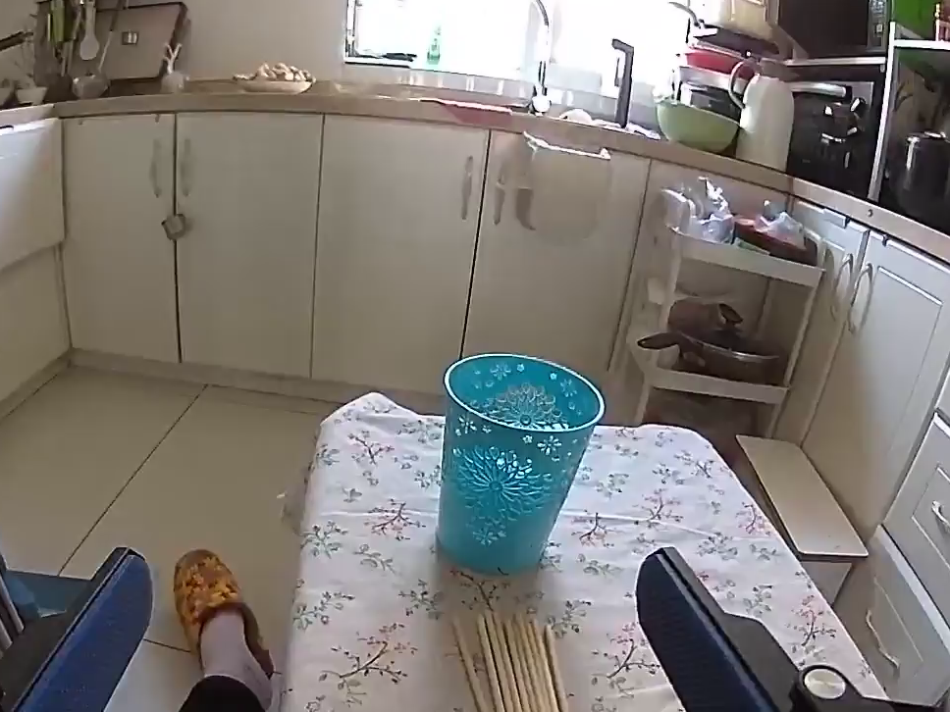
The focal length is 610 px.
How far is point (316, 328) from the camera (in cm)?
146.8
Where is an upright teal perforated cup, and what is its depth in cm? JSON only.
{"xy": [517, 474], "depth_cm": 44.0}
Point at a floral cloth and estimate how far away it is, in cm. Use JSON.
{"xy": [651, 530], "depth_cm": 56.3}
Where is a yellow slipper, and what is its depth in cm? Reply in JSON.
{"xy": [214, 599], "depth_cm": 85.8}
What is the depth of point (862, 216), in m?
0.87
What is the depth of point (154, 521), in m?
1.11
